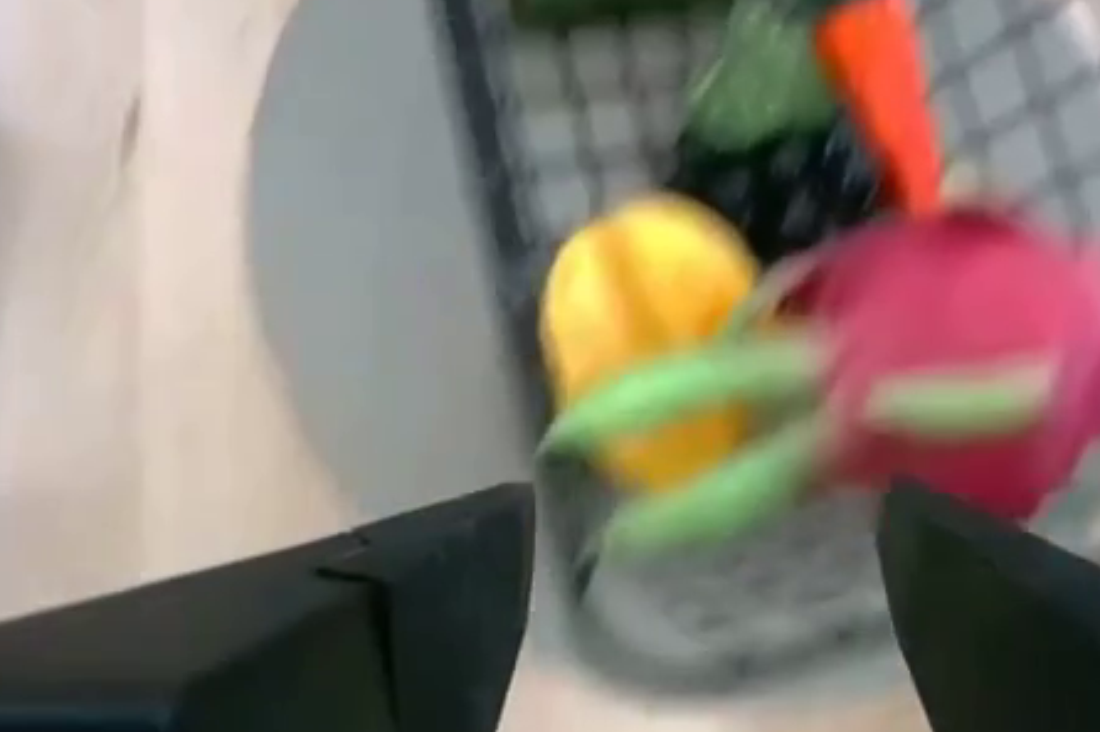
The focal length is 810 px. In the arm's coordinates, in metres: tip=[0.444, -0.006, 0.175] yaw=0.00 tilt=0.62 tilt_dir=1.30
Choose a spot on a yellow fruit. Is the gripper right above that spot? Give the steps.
Yellow fruit: at (640, 311)
Spot straight below the gripper: (548, 550)
Offset right in the picture ≈ 0.017 m
Offset up in the picture ≈ 0.064 m
Picture right, in the arm's axes = (cos(yaw), sin(yaw)) = (cos(0.00), sin(0.00)) = (1.000, 0.000)
Picture up, in the arm's axes = (-sin(yaw), cos(yaw)) = (0.000, 1.000)
Move = offset right × picture right + offset up × picture up = 0.017 × (1.000, 0.000) + 0.064 × (0.000, 1.000) = (0.017, 0.064) m
New position = tip + move = (0.444, -0.006) + (0.017, 0.064) = (0.461, 0.058) m
Length of the move = √(0.017² + 0.064²) = 0.066 m
Lined up (within 0.02 m)? 0.066 ≥ 0.02, so no
